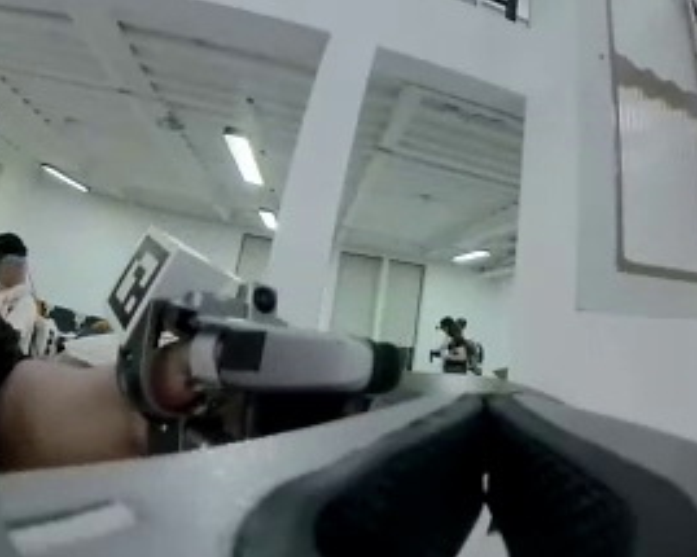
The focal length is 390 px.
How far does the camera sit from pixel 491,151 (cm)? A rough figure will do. 263 centimeters
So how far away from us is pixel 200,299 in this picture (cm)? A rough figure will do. 24 centimeters
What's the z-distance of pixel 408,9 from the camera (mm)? 1559 millimeters
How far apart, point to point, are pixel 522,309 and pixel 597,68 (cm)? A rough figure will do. 125 centimeters
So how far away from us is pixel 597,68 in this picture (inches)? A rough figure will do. 14 inches
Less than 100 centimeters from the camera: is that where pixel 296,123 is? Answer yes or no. no
